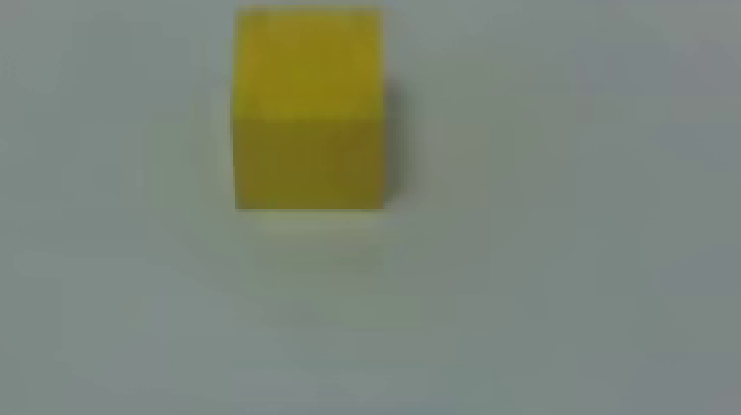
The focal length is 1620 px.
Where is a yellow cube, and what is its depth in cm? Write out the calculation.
Pixel: (306, 70)
Edge pixels: (308, 9), (308, 207)
Apparent size = 207 − 9 = 198 px
Actual size ≈ 5.4 cm
Depth = focal length × actual size ÷ apparent size = 1620 × 5.4 ÷ 198 = 44.2 cm
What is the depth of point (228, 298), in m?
0.44
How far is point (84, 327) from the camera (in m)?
0.43
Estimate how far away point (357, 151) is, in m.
0.44
